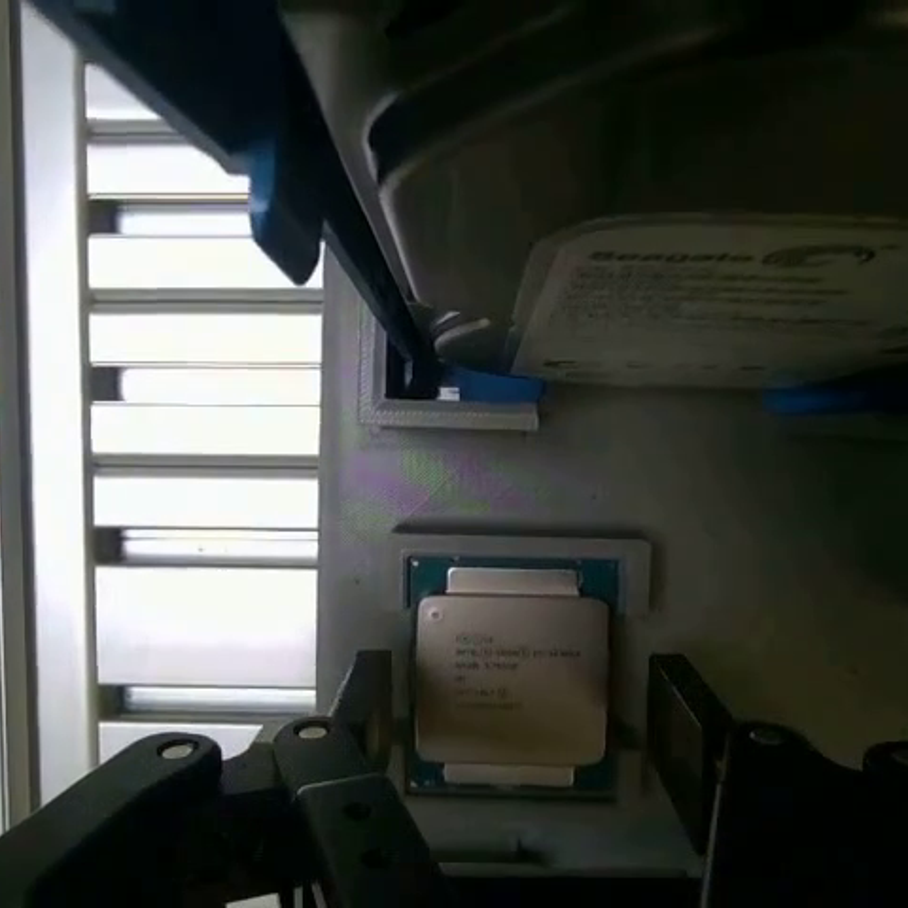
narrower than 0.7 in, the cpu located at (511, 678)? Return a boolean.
False
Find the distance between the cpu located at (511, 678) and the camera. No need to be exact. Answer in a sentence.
The cpu located at (511, 678) has a depth from the camera of 6 in.
